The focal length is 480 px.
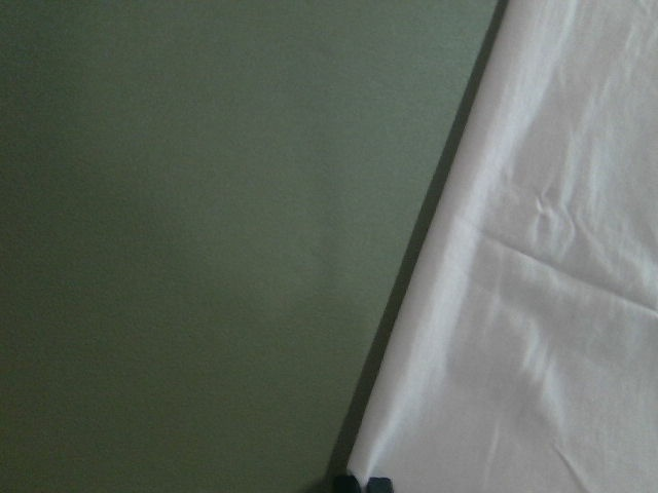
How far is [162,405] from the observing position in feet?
0.465

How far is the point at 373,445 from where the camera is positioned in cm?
15.8

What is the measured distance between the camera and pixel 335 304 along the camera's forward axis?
0.156 meters

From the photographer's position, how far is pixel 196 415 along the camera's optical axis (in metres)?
0.144

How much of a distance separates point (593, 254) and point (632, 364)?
0.047m

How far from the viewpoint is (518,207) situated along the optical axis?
0.571 feet

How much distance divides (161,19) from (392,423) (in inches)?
5.79

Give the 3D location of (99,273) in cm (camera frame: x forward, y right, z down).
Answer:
(13.8, -6.6, 0.7)

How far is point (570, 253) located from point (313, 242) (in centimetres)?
9.9

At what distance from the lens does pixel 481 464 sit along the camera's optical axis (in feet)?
0.553

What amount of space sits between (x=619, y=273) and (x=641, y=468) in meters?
0.078

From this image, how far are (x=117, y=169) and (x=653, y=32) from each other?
0.686 feet

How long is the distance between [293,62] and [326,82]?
1.2 cm

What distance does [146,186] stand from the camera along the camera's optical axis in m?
0.141

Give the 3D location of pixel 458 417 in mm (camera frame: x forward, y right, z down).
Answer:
(166, 45, 59)

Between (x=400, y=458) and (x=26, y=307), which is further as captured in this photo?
(x=400, y=458)

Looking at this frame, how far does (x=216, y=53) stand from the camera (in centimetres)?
14.7

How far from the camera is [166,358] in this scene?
142 mm

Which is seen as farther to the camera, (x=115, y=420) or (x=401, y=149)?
(x=401, y=149)

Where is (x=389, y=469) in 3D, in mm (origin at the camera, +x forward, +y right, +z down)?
(160, 20, 74)

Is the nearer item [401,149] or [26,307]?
[26,307]
